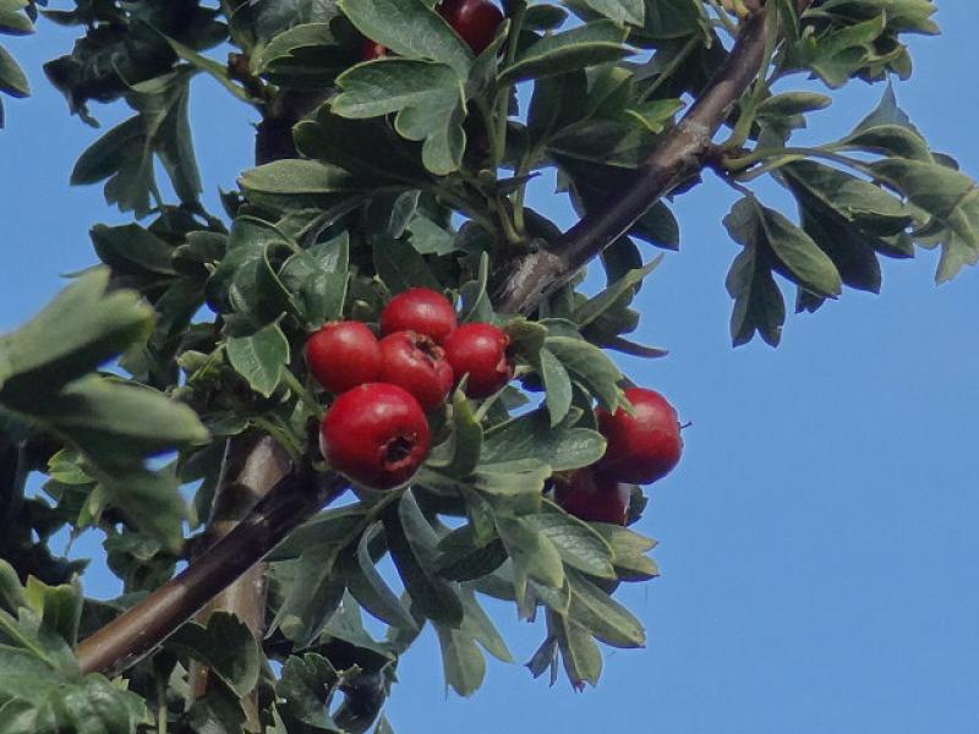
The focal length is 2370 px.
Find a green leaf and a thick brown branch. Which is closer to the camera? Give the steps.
Green leaf: at (118, 420), depth ≈ 20.9 cm
Thick brown branch: at (643, 181), depth ≈ 28.8 cm
Comparison: 20.9 < 28.8
Closer: green leaf
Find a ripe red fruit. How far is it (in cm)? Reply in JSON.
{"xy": [375, 434], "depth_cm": 24.6}
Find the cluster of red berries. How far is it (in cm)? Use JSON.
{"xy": [399, 383], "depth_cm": 25.6}
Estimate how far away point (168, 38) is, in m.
0.33
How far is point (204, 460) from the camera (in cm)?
30.7
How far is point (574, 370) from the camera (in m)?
0.27
